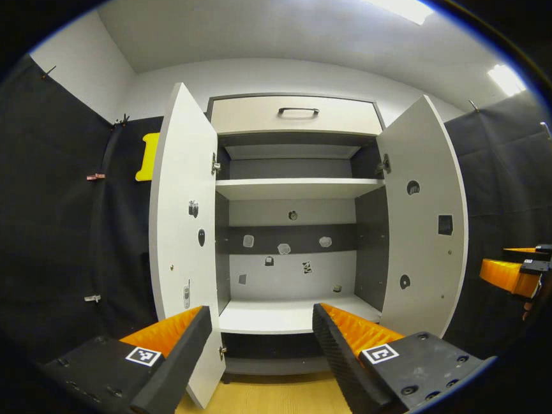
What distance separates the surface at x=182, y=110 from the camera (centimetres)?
29.2 centimetres

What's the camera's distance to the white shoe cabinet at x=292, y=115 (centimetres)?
53.7 centimetres

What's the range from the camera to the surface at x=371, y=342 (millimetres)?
77 millimetres

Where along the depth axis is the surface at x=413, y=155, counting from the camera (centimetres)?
35.5 centimetres

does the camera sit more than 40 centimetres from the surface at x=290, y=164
yes

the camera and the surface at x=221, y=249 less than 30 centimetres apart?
no

